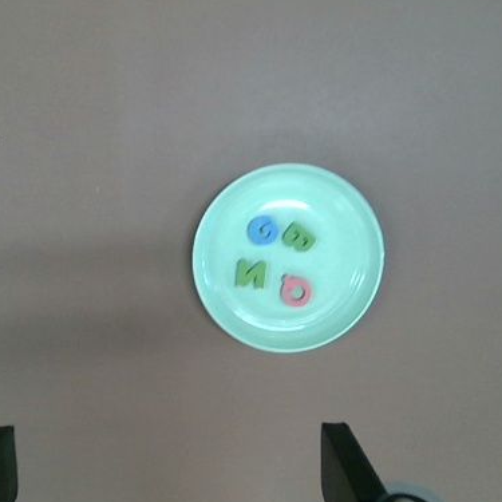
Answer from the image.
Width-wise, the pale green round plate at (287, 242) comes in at 0.20 m.
